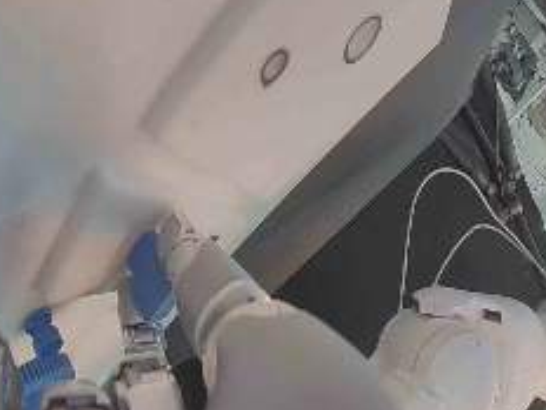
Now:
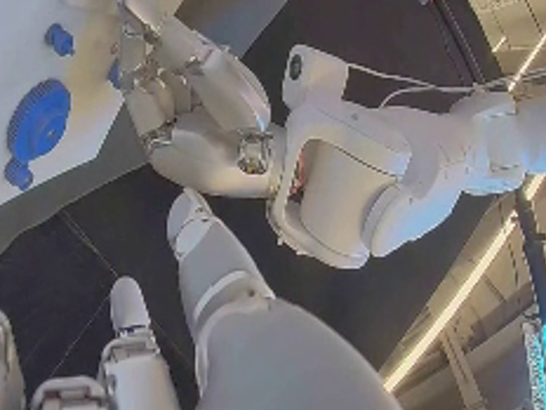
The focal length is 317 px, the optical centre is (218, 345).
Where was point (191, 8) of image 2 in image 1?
[257, 240]
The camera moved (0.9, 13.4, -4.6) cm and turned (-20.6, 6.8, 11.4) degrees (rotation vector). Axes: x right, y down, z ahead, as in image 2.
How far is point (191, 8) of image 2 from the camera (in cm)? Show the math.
In image 1: (257, 240)
Lens distortion: too large to triangulate
Depth by eye: about 27.9 cm
